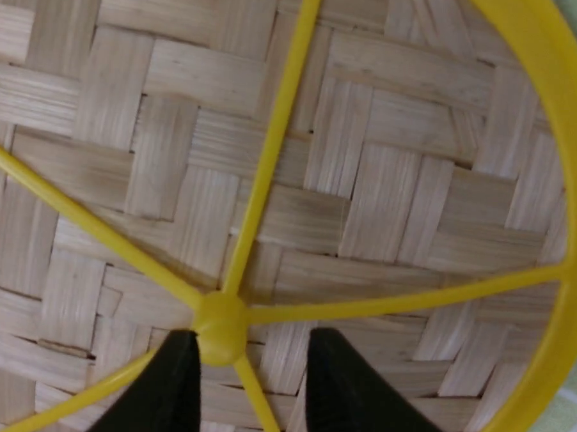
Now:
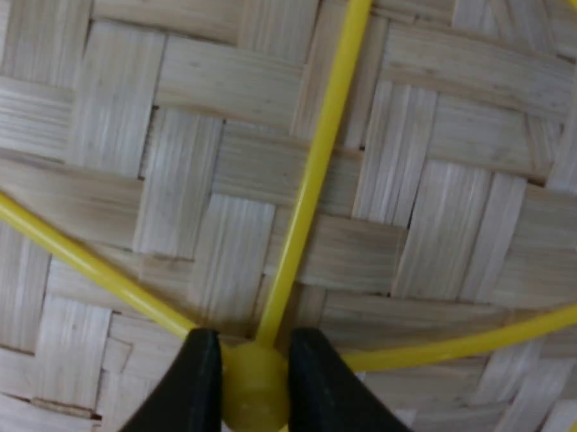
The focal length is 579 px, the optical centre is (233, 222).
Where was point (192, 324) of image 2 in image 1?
moved
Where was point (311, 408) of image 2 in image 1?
on the gripper
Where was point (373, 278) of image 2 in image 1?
moved
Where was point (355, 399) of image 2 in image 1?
on the gripper
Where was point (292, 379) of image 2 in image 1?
on the gripper
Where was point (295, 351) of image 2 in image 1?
on the gripper
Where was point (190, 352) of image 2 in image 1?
on the gripper
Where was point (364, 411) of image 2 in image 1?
on the gripper
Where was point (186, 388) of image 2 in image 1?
on the gripper
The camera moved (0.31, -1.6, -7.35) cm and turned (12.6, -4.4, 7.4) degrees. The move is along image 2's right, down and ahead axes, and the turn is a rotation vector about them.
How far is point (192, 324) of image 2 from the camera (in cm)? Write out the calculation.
Same point in image 1: it moved, so can't triangulate
Depth ≈ 11.4 cm
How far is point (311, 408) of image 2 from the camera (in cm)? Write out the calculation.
Same point in image 1: it moves with the camera, so can't triangulate
Depth ≈ 9.0 cm
